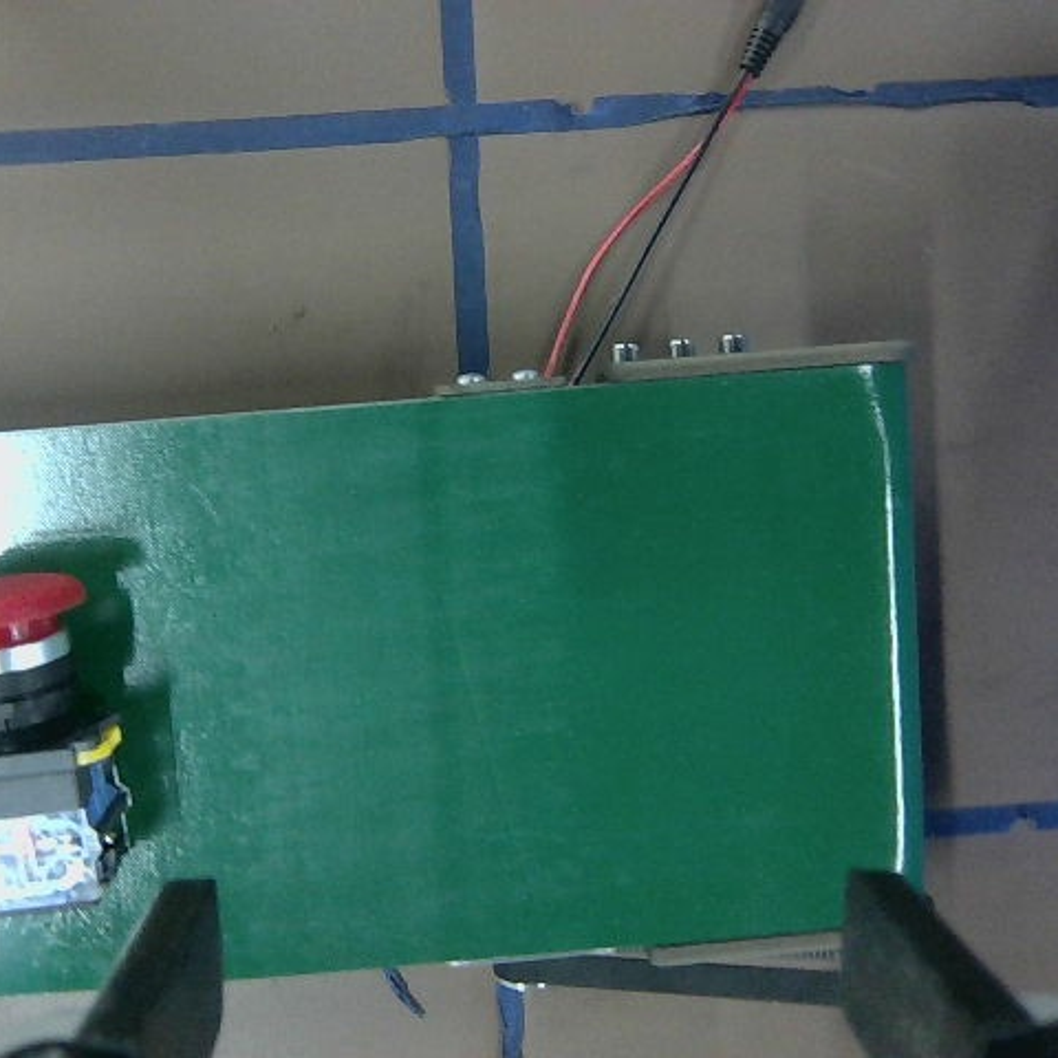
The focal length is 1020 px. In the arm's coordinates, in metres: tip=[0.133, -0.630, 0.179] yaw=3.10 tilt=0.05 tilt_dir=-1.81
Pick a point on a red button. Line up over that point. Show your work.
Red button: at (1, 611)
Where the gripper would land: (493, 733)
Gap right in the picture ≈ -0.118 m
Gap up in the picture ≈ 0.038 m
Picture right, in the arm's axes = (cos(yaw), sin(yaw)) = (cos(3.10), sin(3.10)) = (-0.999, 0.042)
Picture up, in the arm's axes = (-sin(yaw), cos(yaw)) = (-0.042, -0.999)
Move = gap right × picture right + gap up × picture up = -0.118 × (-0.999, 0.042) + 0.038 × (-0.042, -0.999) = (0.116, -0.043) m
Target = tip + move = (0.133, -0.630) + (0.116, -0.043) = (0.249, -0.673) m
Length of the move = √(0.116² + (-0.043)²) = 0.124 m
Lined up already (within 0.02 m)? 0.124 ≥ 0.02, so no
